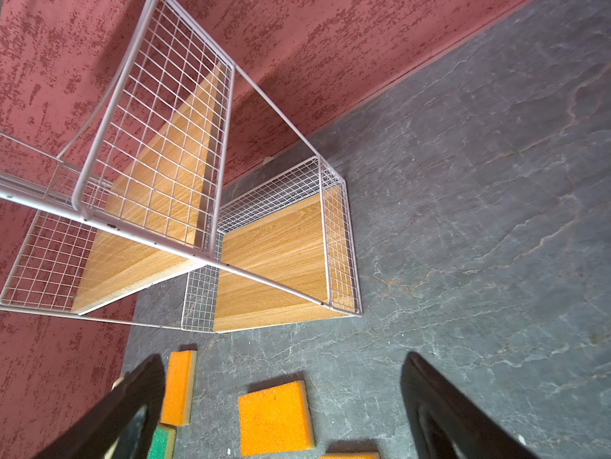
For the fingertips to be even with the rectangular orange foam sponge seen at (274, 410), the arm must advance 5.7 in.
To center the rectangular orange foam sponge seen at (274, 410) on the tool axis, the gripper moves 0.1 in to the left and 11.1 in down.
